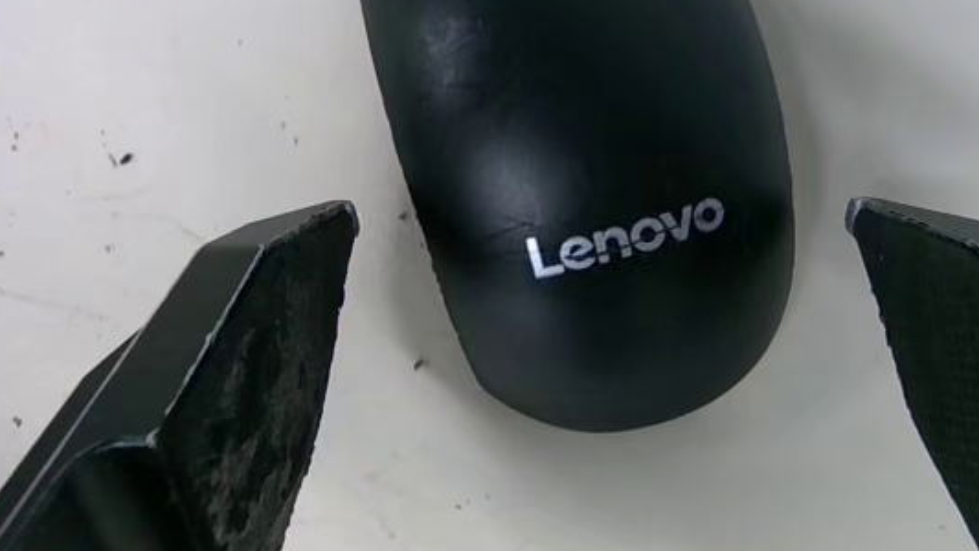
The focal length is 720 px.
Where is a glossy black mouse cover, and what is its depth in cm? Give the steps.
Position in the image: (573, 68)
Edge pixels: (396, 150), (759, 37)
Apparent span = √((759 - 396)² + (150 - 37)²) = 380 px
Actual span ≈ 5.6 cm
Distance from the camera = focal length · actual span / apparent span = 720 · 5.6 / 380 = 10.6 cm
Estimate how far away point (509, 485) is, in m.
0.104
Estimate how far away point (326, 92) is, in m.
0.121
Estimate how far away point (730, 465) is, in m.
0.102
